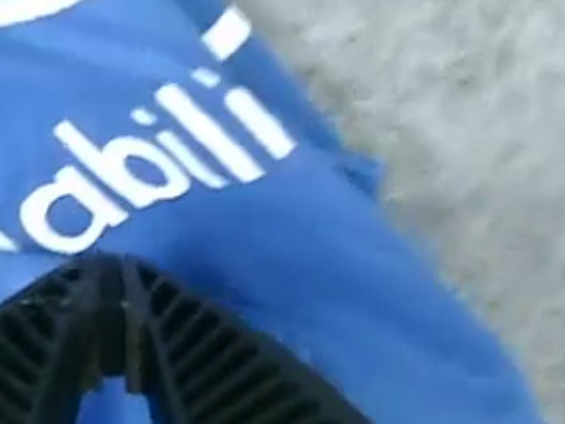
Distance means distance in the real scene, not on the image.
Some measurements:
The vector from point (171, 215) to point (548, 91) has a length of 6.6 centimetres.
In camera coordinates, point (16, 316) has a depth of 11.2 centimetres.
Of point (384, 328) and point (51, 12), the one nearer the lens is point (51, 12).
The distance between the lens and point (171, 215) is 14.1 centimetres.
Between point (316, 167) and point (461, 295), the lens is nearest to point (316, 167).
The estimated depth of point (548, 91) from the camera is 15.2 centimetres.
